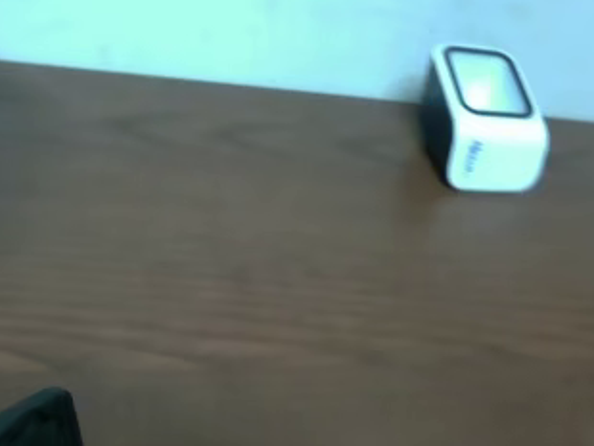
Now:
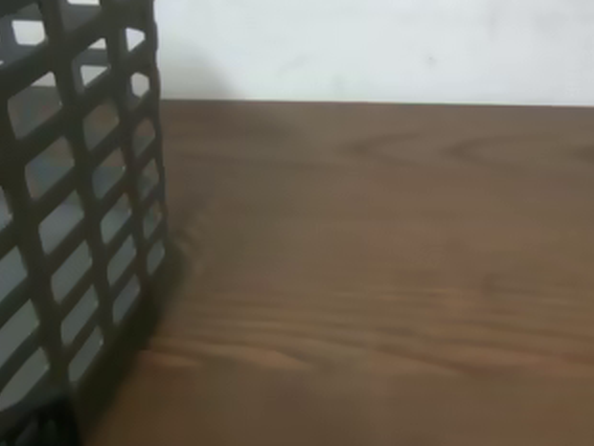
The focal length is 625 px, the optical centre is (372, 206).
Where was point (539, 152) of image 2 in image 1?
[307, 140]
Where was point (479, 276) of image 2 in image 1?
[235, 267]
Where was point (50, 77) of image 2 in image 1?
out of view
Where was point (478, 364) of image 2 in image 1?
[223, 357]
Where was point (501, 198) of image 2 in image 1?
[264, 186]
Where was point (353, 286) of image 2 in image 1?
[100, 277]
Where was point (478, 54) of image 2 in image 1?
[254, 36]
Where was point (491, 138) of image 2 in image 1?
[262, 123]
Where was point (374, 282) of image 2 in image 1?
[124, 273]
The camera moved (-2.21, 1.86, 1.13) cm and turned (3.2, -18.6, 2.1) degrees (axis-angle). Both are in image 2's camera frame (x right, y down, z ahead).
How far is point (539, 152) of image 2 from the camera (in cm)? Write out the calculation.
Match in image 1: (307, 140)
Lens distortion: small
Without the rotation = (307, 140) rotated by (-3.2, 18.6, -2.1) degrees = (510, 173)
Disparity in x = 510 − 539 = -29 px
Pixels from centre = 510 − 372 = 138 px
Depth = (focal length × move right − pixels from centre × move ahead) / disparity = (625 × (-2.21) − 138 × 1.13) / (-29) = (-1381.25 − 155.94) / (-29) = -1537.19 / (-29) = 53.0 cm
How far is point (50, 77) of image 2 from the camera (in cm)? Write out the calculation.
Match in image 1: out of view, so can't triangulate
Depth ≈ 21.4 cm
